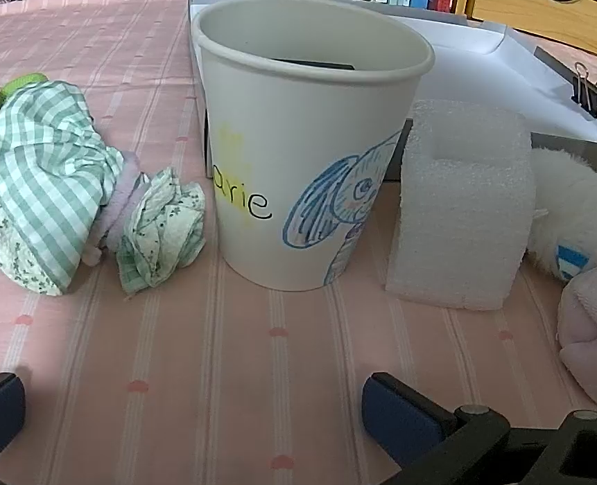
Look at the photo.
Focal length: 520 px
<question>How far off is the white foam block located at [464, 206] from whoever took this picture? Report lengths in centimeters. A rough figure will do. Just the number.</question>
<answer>16</answer>
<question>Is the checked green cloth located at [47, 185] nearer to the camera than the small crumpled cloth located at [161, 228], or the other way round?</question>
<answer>checked green cloth</answer>
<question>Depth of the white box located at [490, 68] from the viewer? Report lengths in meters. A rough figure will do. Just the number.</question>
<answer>0.41</answer>
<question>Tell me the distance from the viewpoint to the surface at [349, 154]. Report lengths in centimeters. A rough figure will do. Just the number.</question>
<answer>15</answer>
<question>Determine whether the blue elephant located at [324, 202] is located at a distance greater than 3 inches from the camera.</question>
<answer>Yes.</answer>
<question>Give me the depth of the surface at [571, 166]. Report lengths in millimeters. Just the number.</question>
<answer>217</answer>
